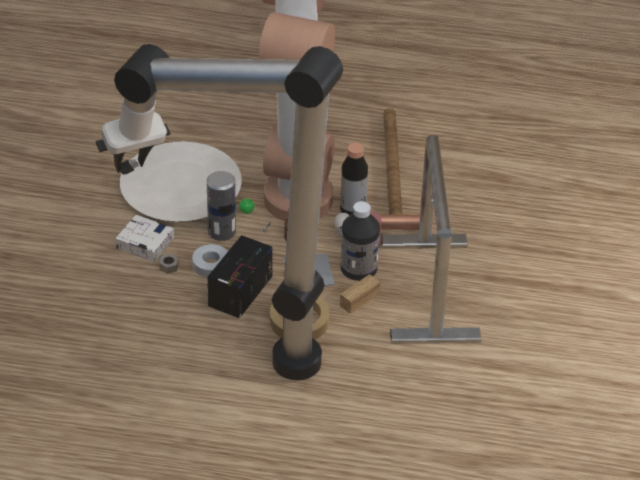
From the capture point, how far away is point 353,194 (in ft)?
11.289

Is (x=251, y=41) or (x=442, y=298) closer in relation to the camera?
(x=442, y=298)

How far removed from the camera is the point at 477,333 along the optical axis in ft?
10.645

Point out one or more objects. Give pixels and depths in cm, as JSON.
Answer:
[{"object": "plate", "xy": [175, 180], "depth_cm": 354.3}, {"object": "box", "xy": [240, 276], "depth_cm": 324.6}]

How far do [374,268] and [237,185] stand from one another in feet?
1.135

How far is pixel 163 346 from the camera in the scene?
3222 mm

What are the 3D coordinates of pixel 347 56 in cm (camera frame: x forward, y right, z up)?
(385.1, 5.8, 38.5)

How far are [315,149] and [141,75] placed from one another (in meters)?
0.290

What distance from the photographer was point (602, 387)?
10.406ft

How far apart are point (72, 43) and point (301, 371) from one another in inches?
42.40

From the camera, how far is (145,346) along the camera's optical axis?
10.568ft

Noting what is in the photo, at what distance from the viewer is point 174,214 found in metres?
3.459

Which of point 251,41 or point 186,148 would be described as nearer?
point 186,148

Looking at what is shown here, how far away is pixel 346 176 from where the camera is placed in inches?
134.58

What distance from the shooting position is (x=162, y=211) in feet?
11.370

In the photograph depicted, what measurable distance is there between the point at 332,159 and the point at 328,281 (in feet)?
0.846

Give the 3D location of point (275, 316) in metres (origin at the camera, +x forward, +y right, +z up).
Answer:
(3.248, -0.079, -0.135)

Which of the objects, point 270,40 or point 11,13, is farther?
point 11,13
